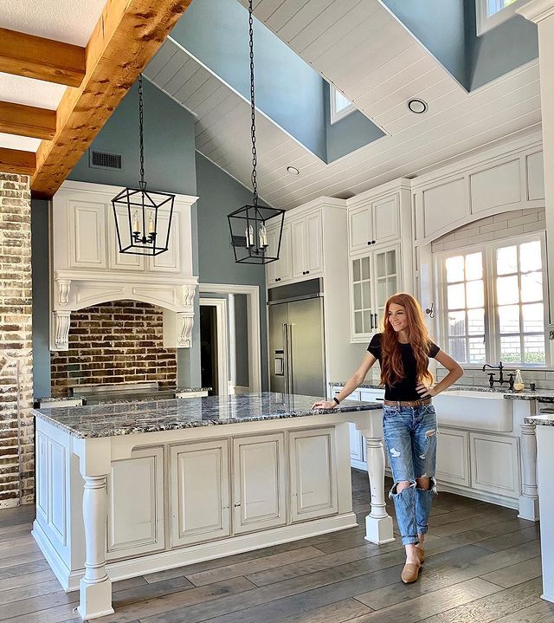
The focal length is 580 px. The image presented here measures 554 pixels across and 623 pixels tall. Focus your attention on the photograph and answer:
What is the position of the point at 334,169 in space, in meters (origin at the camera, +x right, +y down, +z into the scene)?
(0.59, -1.45, 5.89)

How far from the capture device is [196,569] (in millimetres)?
3131

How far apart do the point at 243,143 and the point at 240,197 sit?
0.88m

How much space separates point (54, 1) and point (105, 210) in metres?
2.88

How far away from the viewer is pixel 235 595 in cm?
279

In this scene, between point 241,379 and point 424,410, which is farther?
point 241,379

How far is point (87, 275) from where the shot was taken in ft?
17.3

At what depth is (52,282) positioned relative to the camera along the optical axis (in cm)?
527

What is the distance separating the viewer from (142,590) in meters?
2.88

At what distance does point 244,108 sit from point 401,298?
11.4ft

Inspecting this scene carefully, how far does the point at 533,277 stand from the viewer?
4.51 meters

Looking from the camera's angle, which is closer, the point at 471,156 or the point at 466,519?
the point at 466,519

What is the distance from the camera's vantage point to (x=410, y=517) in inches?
117

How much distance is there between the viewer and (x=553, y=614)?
249 centimetres

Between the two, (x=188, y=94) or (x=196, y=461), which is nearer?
(x=196, y=461)

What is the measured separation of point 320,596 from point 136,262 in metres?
3.67

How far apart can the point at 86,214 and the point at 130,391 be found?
5.87ft

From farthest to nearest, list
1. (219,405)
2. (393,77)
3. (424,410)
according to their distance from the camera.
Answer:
(393,77) > (219,405) > (424,410)

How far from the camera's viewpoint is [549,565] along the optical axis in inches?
103

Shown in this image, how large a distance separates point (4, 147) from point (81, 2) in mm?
2234

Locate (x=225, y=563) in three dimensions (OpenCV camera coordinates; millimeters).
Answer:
(-286, 1399, 3203)

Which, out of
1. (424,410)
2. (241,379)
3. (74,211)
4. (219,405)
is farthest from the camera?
(241,379)

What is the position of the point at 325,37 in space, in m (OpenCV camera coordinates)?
(0.37, -2.10, 4.43)
